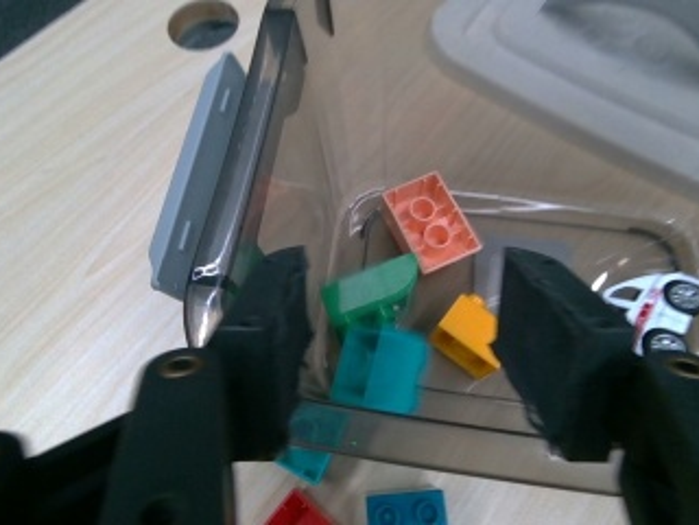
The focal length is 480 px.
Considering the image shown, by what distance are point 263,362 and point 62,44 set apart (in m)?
0.354

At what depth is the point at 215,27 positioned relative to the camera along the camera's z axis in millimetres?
339

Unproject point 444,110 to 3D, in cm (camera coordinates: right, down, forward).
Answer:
(6.0, -9.5, 29.5)

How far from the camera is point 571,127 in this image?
0.280 metres

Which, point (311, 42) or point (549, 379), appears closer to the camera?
point (549, 379)

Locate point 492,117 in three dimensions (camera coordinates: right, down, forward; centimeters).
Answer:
(8.9, -9.0, 29.2)

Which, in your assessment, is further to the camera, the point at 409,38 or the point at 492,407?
the point at 409,38

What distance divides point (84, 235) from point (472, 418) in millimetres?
232

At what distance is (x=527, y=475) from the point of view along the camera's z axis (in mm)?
95

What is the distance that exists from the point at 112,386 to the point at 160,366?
0.640 feet

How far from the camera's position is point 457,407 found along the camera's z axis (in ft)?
0.737

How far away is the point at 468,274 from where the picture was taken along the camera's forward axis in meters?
0.250

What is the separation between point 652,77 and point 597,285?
14.5 cm

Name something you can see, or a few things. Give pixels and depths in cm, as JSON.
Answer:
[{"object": "toy car", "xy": [654, 307], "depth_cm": 19.8}, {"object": "teal brick", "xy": [378, 364], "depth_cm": 21.0}]

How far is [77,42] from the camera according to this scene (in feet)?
1.083

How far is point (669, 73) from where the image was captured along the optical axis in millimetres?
287

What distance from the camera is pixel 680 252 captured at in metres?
0.251

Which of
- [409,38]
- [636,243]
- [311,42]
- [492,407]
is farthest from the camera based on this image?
[409,38]
